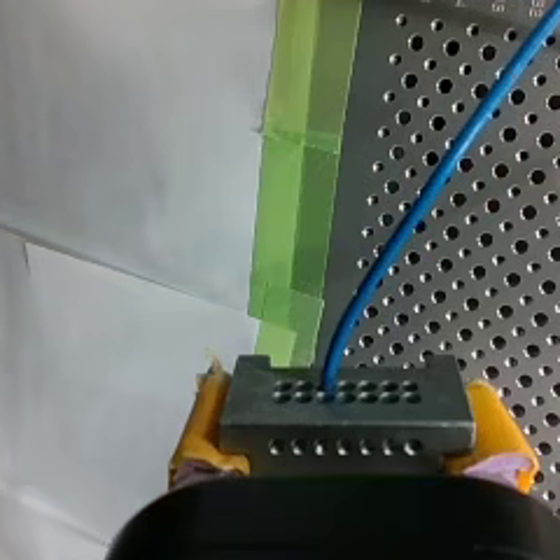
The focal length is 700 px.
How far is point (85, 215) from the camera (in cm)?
49.6
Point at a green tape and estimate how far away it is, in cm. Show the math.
Position in the image: (283, 311)
Edges: (262, 175), (334, 184)
Size in pixels = sqrt((334 - 262)^2 + (184 - 175)^2) = 73 px
Actual size ≈ 4.7 cm
Distance from the camera = focal length * actual size / size in pixels = 700 * 4.7 / 73 = 45.1 cm
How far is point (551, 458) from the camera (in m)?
0.433
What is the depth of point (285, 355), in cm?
47.1
